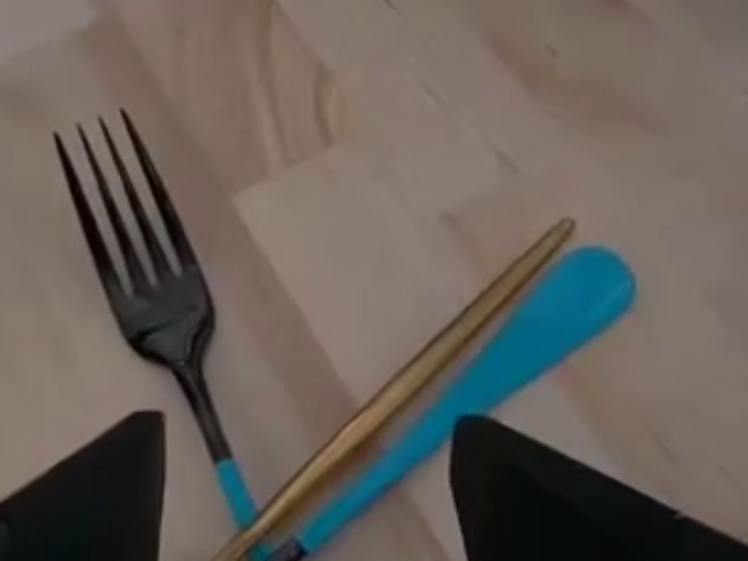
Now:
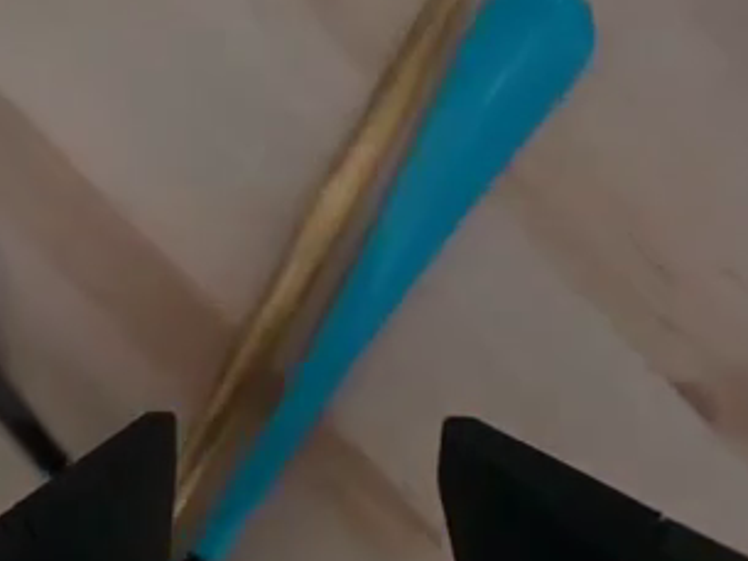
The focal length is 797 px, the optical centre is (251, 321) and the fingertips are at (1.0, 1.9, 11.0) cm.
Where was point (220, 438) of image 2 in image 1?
[331, 474]
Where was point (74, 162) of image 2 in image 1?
[287, 289]
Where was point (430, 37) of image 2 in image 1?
[525, 268]
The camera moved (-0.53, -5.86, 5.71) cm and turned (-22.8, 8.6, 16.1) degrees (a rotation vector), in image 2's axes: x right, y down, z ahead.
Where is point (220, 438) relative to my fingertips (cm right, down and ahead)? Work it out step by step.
In image 1: (331, 474)
Lens distortion: small
Corrected for the turn = (331, 474) rotated by (22.8, -8.6, -16.1) degrees = (205, 145)
Shift in y = 145 - 438 = -293 px
Pixels from centre = 145 - 321 = -176 px
Depth = (focal length * move down - pixels from centre * move ahead) / shift = (797 * (-5.86) - (-176) * 5.71) / (-293) = (-4670.42 - (-1004.96)) / (-293) = -3665.46 / (-293) = 12.5 cm
Right of the camera = (x - centre x) * depth / focal length = (220 - 251) * 12.5 / 797 = -0.5 cm
Down from the camera = (y - centre y) * depth / focal length = (438 - 321) * 12.5 / 797 = 1.8 cm
From the fingertips = (right, down, depth) - fingertips = (-0.5, 1.8, 12.5) - (1.0, 1.9, 11.0) = (-1.5, -0.1, 1.5) cm
Would closing now pinch that exact spot? maybe
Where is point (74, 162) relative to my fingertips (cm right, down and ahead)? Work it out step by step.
In image 1: (287, 289)
Lens distortion: small
Corrected for the turn = (287, 289) rotated by (22.8, -8.6, -16.1) degrees = (105, -42)
Shift in y = -42 - 162 = -204 px
Pixels from centre = -42 - 321 = -363 px
Depth = (focal length * move down - pixels from centre * move ahead) / shift = (797 * (-5.86) - (-363) * 5.71) / (-204) = (-4670.42 - (-2072.73)) / (-204) = -2597.69 / (-204) = 12.7 cm
Right of the camera = (x - centre x) * depth / focal length = (74 - 251) * 12.7 / 797 = -2.8 cm
Down from the camera = (y - centre y) * depth / focal length = (162 - 321) * 12.7 / 797 = -2.5 cm
From the fingertips = (right, down, depth) - fingertips = (-2.8, -2.5, 12.7) - (1.0, 1.9, 11.0) = (-3.8, -4.4, 1.7) cm
Would closing now pinch that exact spot? no
